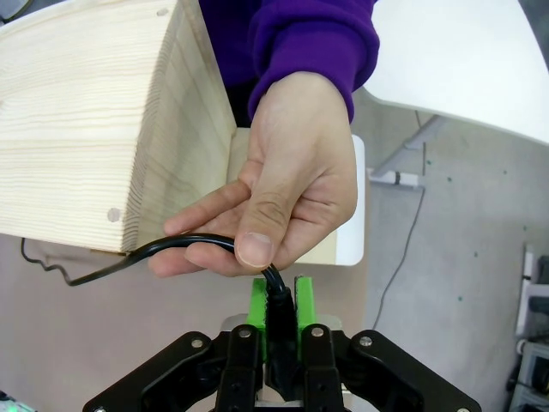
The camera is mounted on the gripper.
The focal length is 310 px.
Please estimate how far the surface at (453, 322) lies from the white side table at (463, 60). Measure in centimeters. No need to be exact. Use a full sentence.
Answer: Measured in 3D, the distance from the surface at (453, 322) to the white side table at (463, 60) is 127 centimetres.
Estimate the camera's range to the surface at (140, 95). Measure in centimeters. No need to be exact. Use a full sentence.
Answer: The scene depth at the surface at (140, 95) is 16 centimetres.
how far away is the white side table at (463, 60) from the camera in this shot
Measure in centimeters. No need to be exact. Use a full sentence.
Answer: The white side table at (463, 60) has a depth from the camera of 56 centimetres.
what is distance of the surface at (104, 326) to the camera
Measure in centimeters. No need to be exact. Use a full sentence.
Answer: The surface at (104, 326) sits 47 centimetres from the camera.
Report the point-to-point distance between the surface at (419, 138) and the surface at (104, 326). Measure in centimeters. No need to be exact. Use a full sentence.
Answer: Measured point to point, the surface at (419, 138) and the surface at (104, 326) are 98 centimetres apart.
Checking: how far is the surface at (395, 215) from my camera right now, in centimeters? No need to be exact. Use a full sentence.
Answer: The distance between the lens and the surface at (395, 215) is 142 centimetres.
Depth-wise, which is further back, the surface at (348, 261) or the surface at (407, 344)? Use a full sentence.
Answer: Between the surface at (407, 344) and the surface at (348, 261), the one that lies farther from the camera is the surface at (407, 344).
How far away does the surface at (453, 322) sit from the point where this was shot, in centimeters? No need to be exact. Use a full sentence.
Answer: Looking through the camera, the surface at (453, 322) is about 133 centimetres away.
